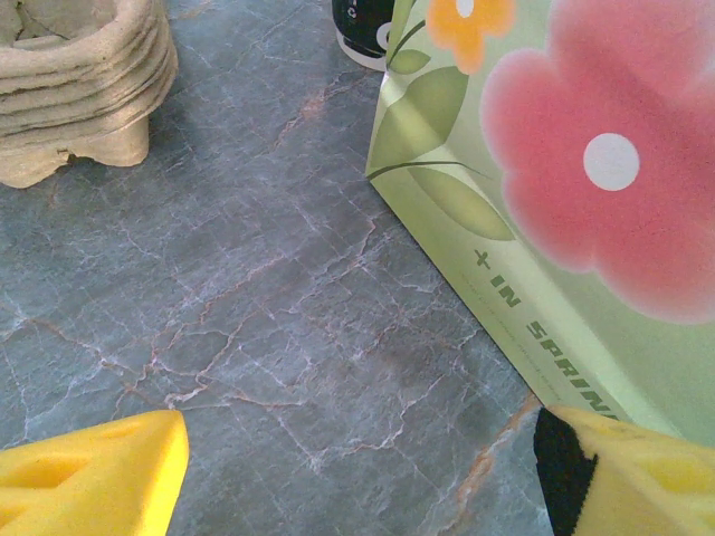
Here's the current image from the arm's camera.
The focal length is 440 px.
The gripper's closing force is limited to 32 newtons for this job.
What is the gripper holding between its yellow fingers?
Nothing
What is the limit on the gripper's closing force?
The closing force is limited to 32 newtons.
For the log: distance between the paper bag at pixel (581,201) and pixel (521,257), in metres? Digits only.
0.028
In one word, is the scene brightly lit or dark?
Bright
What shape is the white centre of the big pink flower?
Roughly round
